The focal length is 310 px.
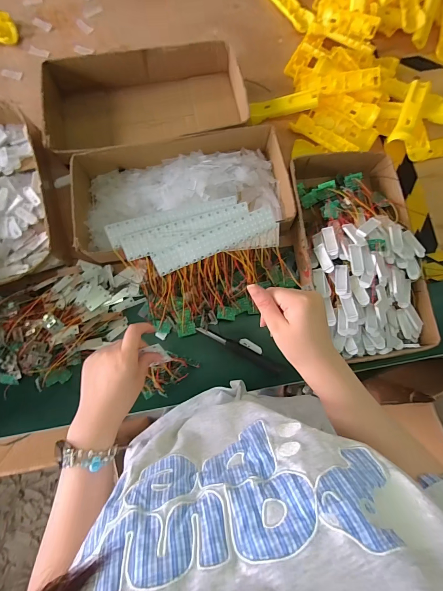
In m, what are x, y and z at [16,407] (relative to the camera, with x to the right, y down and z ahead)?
(-0.398, 0.217, 0.601)

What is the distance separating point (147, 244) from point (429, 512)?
0.512 meters

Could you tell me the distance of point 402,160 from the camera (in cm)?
71.7

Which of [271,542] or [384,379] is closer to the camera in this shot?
[271,542]

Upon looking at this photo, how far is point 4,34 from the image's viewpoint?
724 millimetres

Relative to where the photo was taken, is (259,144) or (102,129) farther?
(102,129)

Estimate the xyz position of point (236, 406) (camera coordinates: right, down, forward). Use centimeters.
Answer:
(1.7, 12.3, 34.5)

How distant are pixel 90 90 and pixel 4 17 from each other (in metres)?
0.302

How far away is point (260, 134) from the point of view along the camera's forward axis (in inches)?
25.86

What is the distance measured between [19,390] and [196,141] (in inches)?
24.63

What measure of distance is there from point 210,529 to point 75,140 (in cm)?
80.0

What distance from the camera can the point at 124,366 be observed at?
35.0cm

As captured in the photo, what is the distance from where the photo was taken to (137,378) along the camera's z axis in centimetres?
36.9

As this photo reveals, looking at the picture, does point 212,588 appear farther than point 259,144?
No

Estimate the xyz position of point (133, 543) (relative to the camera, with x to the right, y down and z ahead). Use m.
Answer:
(-0.056, 0.156, 0.195)

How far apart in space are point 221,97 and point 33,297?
60.8cm

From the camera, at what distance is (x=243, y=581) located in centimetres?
17.1

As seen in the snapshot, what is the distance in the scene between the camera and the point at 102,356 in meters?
0.358

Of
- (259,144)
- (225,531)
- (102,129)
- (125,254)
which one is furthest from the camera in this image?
(102,129)

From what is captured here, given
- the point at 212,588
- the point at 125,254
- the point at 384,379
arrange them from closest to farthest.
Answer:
the point at 212,588 < the point at 125,254 < the point at 384,379

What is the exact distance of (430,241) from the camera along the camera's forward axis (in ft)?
2.285

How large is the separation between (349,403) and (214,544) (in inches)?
7.64

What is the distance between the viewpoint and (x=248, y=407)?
33.8 cm
